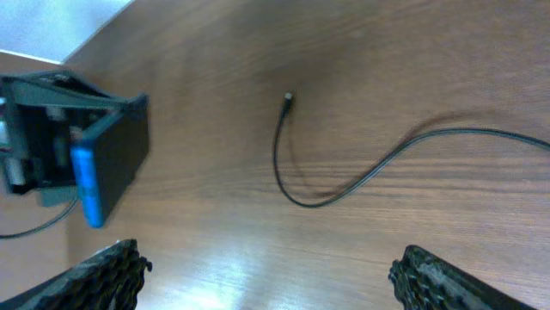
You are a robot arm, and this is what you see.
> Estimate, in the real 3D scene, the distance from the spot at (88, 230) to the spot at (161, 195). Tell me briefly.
About 36.9 cm, straight-line.
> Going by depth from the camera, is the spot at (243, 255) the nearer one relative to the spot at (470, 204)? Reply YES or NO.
NO
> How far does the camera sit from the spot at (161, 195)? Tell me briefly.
Looks like 52.3 cm.
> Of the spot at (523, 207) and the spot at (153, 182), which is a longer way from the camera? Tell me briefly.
The spot at (153, 182), by depth.
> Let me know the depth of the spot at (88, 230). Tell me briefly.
73.1 cm or so.
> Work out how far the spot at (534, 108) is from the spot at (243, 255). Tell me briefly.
It's about 35.2 cm.
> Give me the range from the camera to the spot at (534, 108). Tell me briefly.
21.3 cm from the camera.
